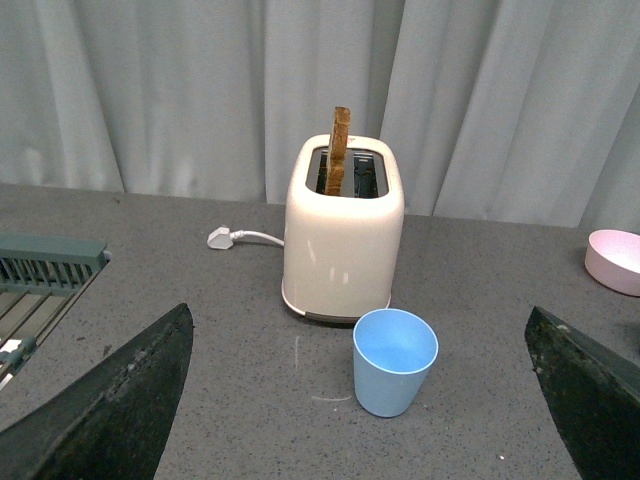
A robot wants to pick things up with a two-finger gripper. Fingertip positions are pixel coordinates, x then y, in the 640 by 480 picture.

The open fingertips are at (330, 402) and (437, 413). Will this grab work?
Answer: No

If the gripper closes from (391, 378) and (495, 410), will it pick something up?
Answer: No

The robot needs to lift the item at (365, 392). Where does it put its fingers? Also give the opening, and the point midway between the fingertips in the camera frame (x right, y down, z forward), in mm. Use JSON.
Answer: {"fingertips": [[344, 346], [438, 373]], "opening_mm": 90, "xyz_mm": [67, 108, 378]}

